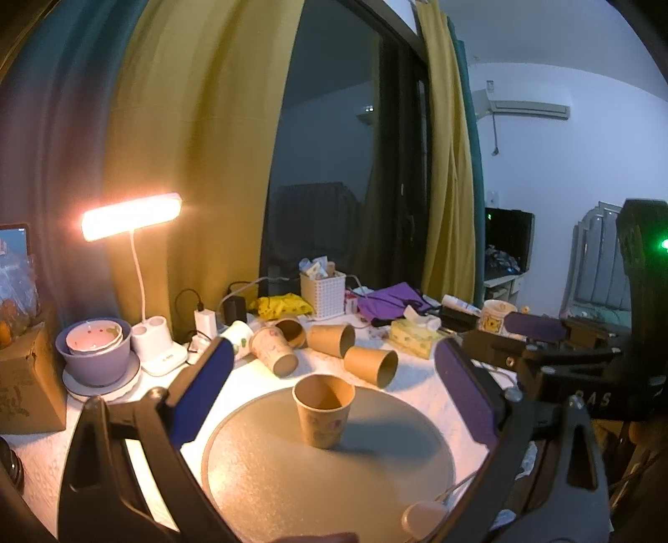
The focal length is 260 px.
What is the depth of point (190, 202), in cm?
43.5
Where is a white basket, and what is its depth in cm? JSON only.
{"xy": [325, 295], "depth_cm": 64.4}
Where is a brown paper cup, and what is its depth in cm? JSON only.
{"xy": [323, 398], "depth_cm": 30.6}
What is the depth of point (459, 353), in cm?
9.0
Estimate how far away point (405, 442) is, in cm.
28.7
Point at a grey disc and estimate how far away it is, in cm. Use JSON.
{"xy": [272, 487], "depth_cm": 20.9}
